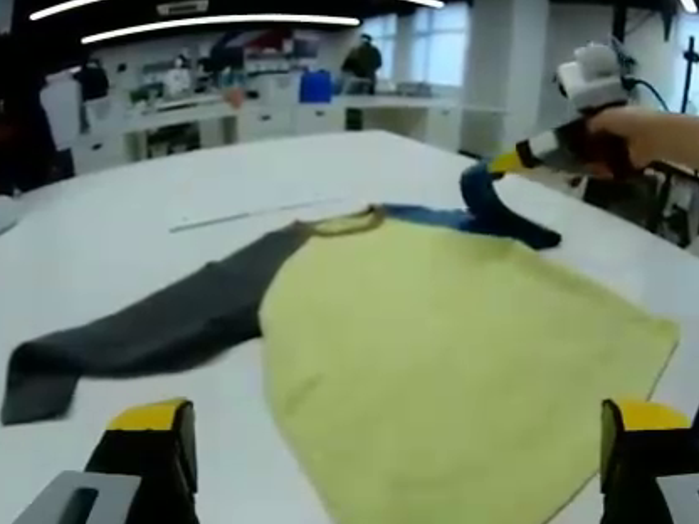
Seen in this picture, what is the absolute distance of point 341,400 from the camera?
0.799ft

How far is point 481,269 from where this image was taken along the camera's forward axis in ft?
1.295

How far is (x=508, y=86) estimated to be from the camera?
3.498 meters

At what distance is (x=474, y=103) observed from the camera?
154.71 inches

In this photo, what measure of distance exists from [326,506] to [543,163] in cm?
39.0

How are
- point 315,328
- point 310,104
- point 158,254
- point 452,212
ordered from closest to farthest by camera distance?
1. point 315,328
2. point 158,254
3. point 452,212
4. point 310,104

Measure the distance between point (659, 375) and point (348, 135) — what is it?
1106 millimetres

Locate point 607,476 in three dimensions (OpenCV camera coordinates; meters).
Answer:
(0.065, 0.058, 0.062)

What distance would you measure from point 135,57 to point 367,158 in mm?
5370

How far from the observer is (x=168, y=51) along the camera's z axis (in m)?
4.181

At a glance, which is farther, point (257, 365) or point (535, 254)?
point (535, 254)

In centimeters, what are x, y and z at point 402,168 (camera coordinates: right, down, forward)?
(11.6, -20.8, 77.0)

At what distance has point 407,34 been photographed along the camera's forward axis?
480.6 cm

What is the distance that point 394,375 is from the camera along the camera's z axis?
26.5cm

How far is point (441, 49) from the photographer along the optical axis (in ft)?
14.431

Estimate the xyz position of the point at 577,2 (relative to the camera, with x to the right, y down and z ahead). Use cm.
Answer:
(286.8, -347.1, 302.9)

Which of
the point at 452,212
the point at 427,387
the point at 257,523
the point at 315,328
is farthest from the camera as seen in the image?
the point at 452,212

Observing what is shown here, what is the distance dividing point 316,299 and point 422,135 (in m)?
2.900

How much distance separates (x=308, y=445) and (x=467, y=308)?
0.204m

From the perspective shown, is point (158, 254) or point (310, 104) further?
point (310, 104)

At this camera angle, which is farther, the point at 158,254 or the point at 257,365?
the point at 158,254

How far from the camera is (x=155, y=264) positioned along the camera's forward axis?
40.1 cm

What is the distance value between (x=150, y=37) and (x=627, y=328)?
6.028 meters
